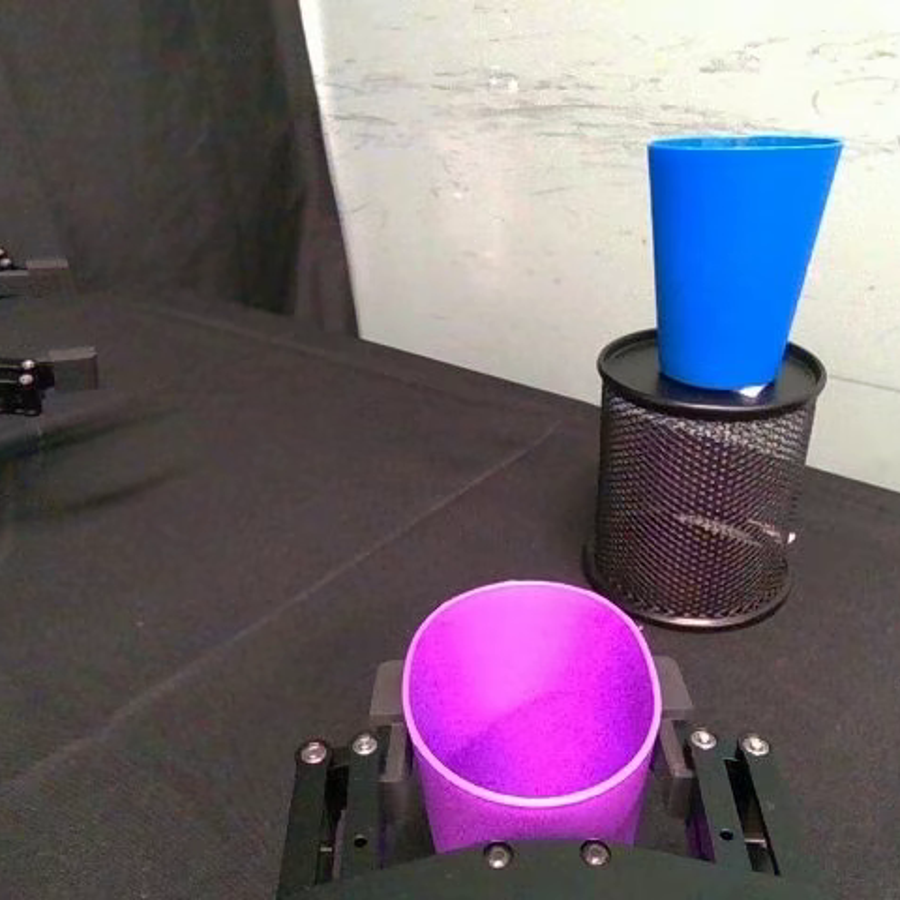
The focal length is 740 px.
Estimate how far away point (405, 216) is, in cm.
94.3
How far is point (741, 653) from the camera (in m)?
0.282
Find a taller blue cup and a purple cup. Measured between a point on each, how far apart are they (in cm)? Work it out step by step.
Taller blue cup: at (739, 201), depth ≈ 23.1 cm
Purple cup: at (531, 675), depth ≈ 18.1 cm
Offset across the image ≈ 15.1 cm
Depth offset = 23.1 - 18.1 = 5.0 cm
Straight-line distance = √(offset across the image² + depth offset²) = √(15.1² + 5.0²) = 15.9 cm
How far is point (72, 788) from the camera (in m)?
0.237
